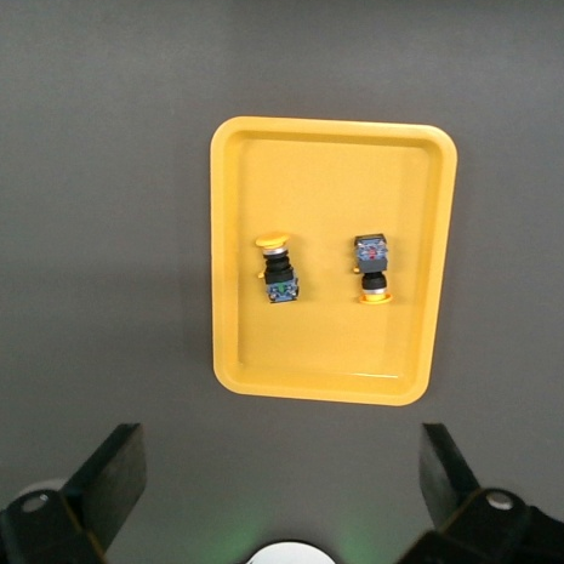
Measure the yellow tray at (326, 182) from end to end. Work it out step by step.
Actual span ≈ 33.3 cm
Edges: (320, 399), (335, 122)
Span in pixels = √((335 − 320)² + (399 − 122)²) = 277 px
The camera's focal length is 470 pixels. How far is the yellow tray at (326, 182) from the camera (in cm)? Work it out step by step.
Depth = focal length × actual span ÷ span in pixels = 470 × 33.3 ÷ 277 = 56.5 cm
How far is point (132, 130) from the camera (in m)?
0.543
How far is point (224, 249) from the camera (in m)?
0.546
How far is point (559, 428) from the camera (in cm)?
60.4
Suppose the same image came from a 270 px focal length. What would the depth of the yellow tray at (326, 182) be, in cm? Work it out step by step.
Depth = focal length × actual span ÷ span in pixels = 270 × 33.3 ÷ 277 = 32.5 cm
